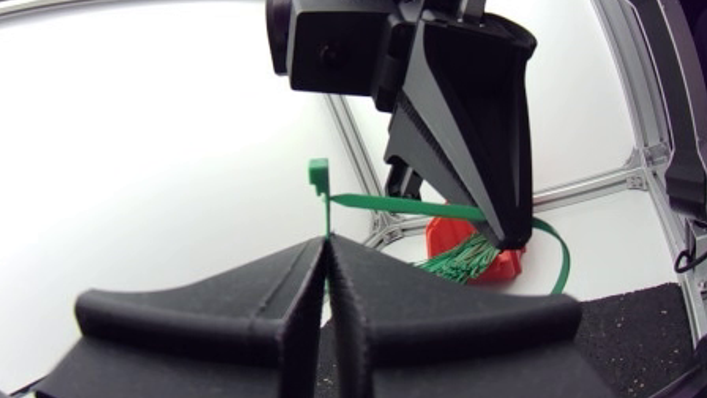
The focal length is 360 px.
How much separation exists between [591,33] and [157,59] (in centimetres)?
88.8

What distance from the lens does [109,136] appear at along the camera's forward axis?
1.672 feet

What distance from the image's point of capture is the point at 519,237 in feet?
0.374

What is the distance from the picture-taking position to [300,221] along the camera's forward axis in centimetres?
82.4

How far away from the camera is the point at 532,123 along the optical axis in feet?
2.330

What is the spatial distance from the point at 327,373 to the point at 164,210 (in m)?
0.391

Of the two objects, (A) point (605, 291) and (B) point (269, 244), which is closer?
(A) point (605, 291)

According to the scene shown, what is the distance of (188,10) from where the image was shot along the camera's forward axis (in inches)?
25.85

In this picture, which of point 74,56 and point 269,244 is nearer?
point 74,56

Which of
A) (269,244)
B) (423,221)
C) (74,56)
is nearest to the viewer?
(74,56)

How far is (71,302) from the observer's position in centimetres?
42.1

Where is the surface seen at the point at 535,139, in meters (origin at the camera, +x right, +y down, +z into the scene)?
(0.410, -0.119, 0.720)

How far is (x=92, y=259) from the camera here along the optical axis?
0.462 meters

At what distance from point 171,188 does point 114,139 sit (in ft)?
0.456

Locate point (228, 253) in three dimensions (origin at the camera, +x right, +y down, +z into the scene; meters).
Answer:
(-0.242, 0.111, 0.665)

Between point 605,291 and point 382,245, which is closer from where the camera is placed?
point 605,291

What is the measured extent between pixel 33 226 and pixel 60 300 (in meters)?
0.124

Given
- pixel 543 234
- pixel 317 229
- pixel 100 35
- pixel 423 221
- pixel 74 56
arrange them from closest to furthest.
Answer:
pixel 74 56, pixel 100 35, pixel 543 234, pixel 317 229, pixel 423 221

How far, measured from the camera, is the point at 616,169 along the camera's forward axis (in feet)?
2.061

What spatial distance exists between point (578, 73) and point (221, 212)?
0.786m

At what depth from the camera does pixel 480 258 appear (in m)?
0.503

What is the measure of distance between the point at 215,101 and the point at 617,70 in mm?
842

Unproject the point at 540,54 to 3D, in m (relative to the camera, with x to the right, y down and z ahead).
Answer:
(0.403, -0.288, 0.638)
